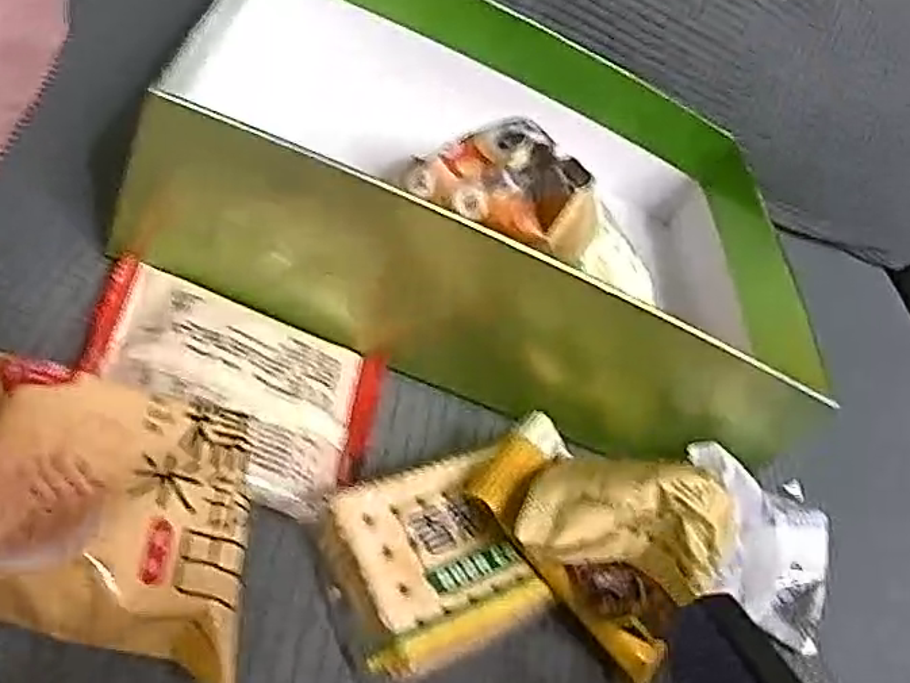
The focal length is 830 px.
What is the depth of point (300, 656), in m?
0.218
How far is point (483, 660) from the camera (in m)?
0.238
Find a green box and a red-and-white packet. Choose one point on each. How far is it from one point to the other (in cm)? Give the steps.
Green box: at (469, 309), depth ~ 26.7 cm
Red-and-white packet: at (240, 363), depth ~ 25.7 cm
Difference across the image ~ 7.5 cm
Depth difference = 26.7 - 25.7 = 1.0 cm
Straight-line distance = sqrt(difference across the image**2 + depth difference**2) = sqrt(7.5**2 + 1.0**2) = 7.6 cm
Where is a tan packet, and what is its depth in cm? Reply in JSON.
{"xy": [91, 525], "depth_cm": 18.6}
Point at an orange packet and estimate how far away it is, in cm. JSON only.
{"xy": [496, 167], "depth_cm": 31.2}
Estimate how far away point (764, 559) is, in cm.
25.9
